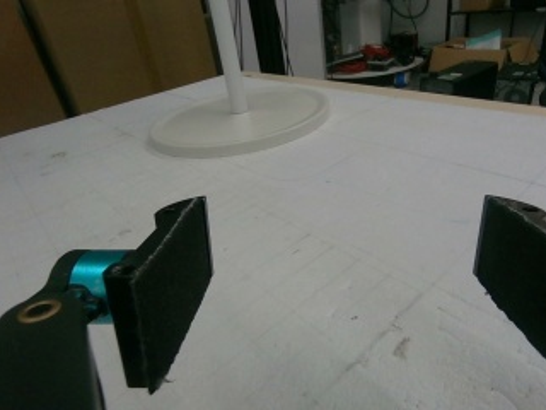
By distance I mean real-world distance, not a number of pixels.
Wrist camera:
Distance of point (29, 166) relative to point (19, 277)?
23.7cm

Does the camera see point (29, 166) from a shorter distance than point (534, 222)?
no

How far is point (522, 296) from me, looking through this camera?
7.8cm

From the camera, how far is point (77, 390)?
4.8cm

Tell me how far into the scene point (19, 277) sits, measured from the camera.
24.2cm

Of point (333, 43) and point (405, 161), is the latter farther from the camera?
no

